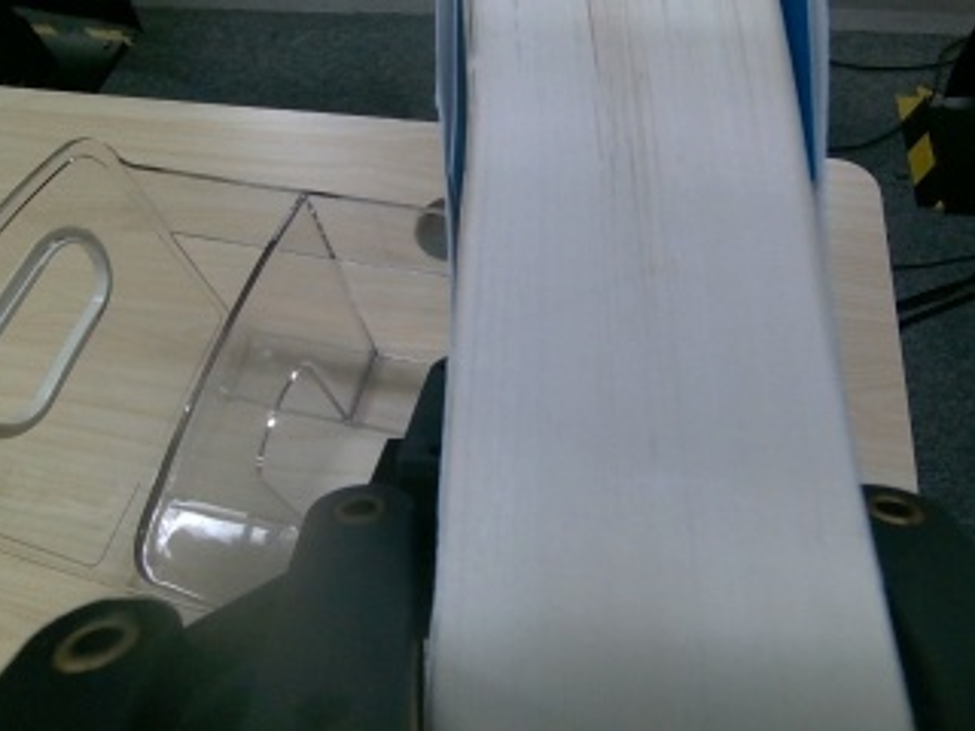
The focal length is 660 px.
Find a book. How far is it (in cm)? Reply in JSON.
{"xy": [659, 601], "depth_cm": 6.4}
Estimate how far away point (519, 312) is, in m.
0.077
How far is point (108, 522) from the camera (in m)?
0.313
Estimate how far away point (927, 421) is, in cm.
107.8
